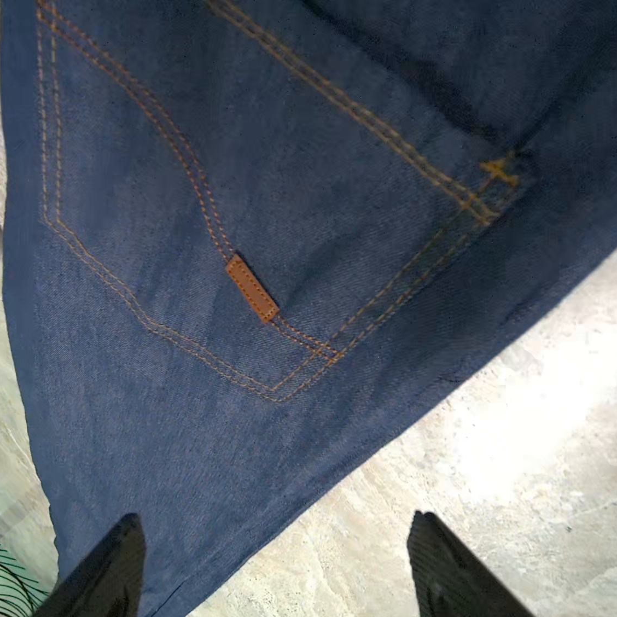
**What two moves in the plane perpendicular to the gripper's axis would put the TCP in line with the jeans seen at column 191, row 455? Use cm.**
left by 4.7 cm, down by 7.4 cm

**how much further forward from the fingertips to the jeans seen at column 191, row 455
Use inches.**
4.0 in

